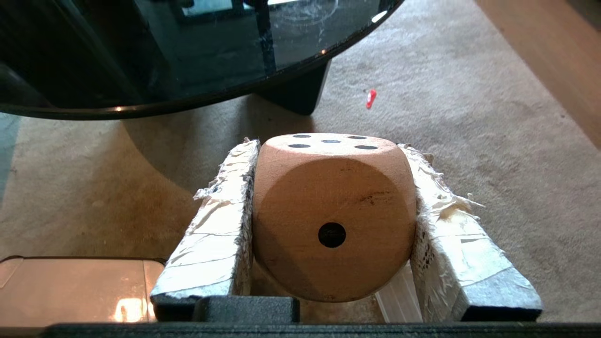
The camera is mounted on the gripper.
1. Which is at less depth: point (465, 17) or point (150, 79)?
point (150, 79)
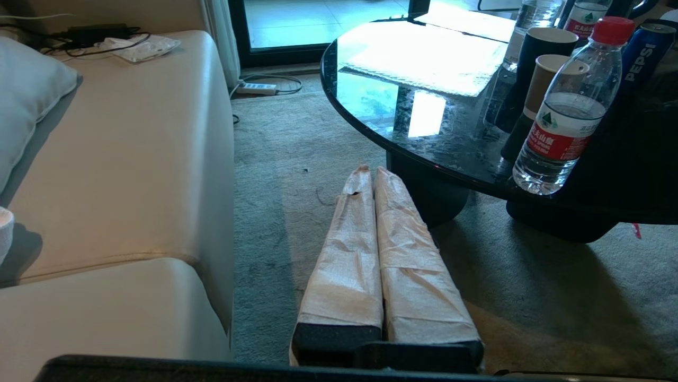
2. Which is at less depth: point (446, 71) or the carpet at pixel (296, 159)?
point (446, 71)
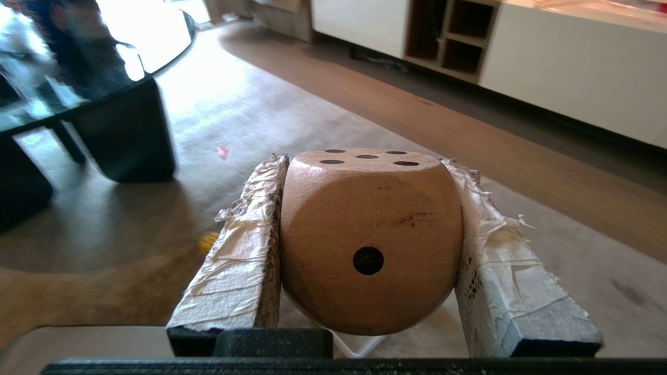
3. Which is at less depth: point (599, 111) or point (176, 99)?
point (599, 111)
